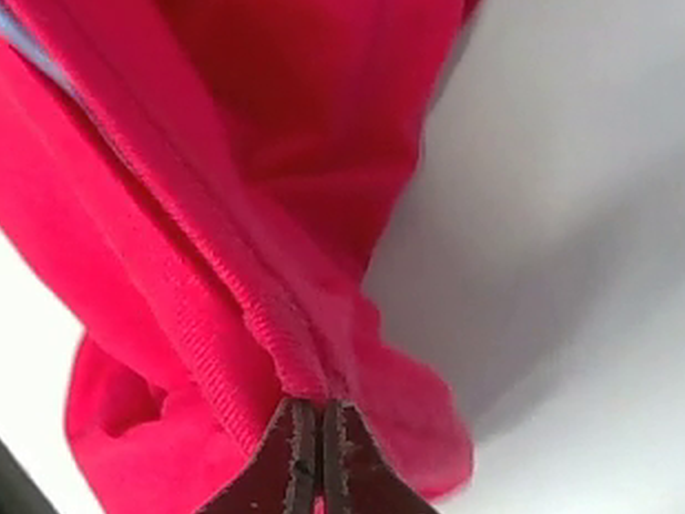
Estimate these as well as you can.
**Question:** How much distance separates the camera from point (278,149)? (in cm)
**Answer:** 24.9

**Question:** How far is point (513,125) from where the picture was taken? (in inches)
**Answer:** 10.2

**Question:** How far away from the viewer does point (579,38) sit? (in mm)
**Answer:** 251

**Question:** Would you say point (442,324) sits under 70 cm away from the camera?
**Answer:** yes

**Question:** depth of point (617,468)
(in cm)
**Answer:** 26.4

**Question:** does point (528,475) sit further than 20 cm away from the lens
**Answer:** yes

